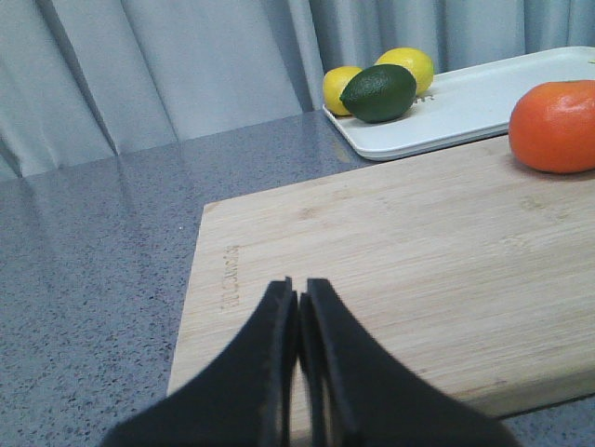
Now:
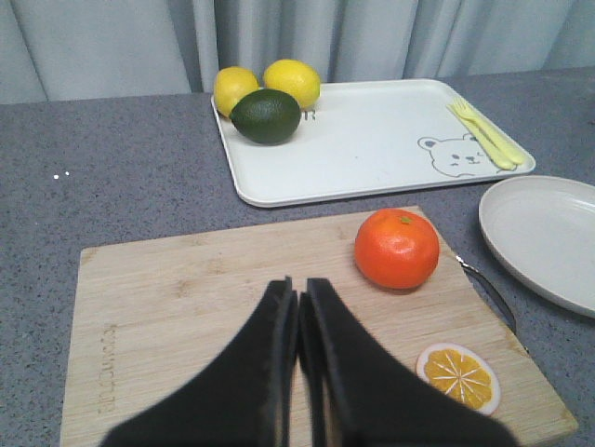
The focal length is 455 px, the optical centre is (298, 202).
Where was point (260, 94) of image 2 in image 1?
[368, 71]
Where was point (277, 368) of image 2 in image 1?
on the gripper
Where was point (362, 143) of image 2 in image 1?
[493, 101]
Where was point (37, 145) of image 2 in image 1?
[168, 165]
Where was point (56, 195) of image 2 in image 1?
[183, 188]
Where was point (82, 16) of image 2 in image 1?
[200, 55]
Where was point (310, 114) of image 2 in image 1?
[428, 97]
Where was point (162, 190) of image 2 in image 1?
[281, 168]
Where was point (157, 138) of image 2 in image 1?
[274, 141]
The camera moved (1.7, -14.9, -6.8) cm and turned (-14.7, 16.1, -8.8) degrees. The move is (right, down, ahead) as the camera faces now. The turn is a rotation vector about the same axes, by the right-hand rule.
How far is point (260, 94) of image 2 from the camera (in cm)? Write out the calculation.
In image 1: (368, 71)
Lens distortion: small
With the camera's turn undone = (368, 71) rotated by (14.7, -16.1, 8.8) degrees = (271, -63)
Parallax in y = -63 - 94 = -157 px
Pixels from centre = -63 - 202 = -265 px
Depth = (focal length * move down - pixels from centre * move ahead) / parallax = (455 * (-14.9) - (-265) * (-6.8)) / (-157) = (-6779.5 - 1802) / (-157) = -8581.5 / (-157) = 54.7 cm
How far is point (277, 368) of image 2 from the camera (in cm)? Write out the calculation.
In image 1: it moves with the camera, so can't triangulate
Estimated depth: about 7.8 cm
